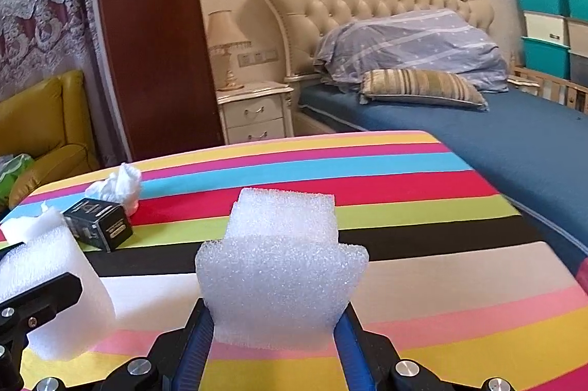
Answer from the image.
* **the stepped foam offcut seen at x=281, y=271 camera depth:** 98 mm
* **the stepped foam offcut seen at x=281, y=271 width estimate:** 54 mm
